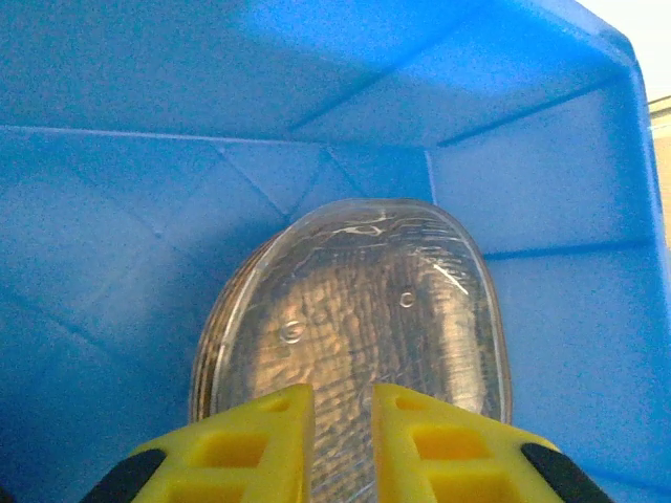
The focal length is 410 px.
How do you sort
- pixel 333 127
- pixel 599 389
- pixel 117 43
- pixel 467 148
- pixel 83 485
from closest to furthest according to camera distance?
pixel 117 43 < pixel 83 485 < pixel 333 127 < pixel 599 389 < pixel 467 148

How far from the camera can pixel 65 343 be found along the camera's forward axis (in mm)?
107

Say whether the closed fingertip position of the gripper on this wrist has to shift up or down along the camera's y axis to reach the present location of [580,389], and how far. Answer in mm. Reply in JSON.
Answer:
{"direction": "down", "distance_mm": 24}

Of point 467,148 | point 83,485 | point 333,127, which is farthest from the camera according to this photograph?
point 467,148

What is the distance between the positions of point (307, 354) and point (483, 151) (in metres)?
0.124

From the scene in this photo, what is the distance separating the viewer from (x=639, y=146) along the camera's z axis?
151 millimetres

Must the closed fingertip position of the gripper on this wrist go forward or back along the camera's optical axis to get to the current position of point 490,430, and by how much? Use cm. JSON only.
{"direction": "back", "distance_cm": 2.5}

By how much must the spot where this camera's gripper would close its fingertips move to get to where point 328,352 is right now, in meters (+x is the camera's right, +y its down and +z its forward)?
(-0.004, 0.001, 0.051)

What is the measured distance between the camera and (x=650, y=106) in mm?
501

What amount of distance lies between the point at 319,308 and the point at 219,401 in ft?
0.160

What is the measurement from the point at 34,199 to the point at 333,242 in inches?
3.36

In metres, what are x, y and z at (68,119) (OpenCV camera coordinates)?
(-0.068, -0.033, 0.104)

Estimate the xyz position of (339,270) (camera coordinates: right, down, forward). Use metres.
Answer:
(0.001, 0.007, 0.147)

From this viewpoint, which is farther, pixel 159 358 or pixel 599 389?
pixel 599 389

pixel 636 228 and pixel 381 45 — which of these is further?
pixel 636 228

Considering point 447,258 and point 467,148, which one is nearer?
point 447,258

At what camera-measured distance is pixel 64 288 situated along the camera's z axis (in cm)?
10.8

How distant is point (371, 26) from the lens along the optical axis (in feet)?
0.282

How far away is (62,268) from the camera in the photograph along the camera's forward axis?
10.8cm

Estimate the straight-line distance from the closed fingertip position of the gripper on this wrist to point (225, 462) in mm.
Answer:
31

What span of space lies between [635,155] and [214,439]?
0.557 ft

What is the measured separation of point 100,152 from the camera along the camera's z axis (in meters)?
0.115

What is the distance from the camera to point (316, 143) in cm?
16.1

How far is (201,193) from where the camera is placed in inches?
5.27

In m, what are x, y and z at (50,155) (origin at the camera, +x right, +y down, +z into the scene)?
(-0.075, -0.025, 0.108)

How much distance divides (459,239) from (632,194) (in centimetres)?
6.5

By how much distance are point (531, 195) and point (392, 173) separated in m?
0.061
